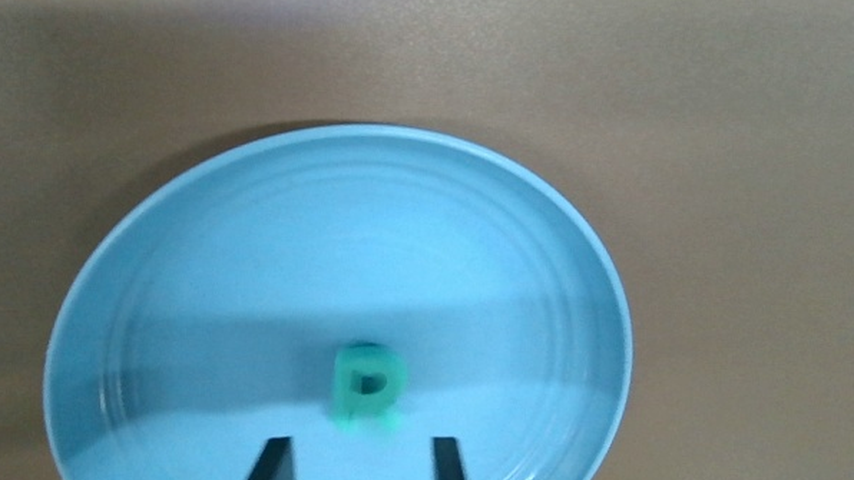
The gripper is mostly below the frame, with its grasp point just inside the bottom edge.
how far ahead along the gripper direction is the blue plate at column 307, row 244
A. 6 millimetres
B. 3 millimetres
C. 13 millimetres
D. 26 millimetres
D.
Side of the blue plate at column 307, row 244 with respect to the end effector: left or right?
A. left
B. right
A.
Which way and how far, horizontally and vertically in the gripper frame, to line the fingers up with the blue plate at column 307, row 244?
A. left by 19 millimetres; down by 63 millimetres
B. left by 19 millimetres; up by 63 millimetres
B.
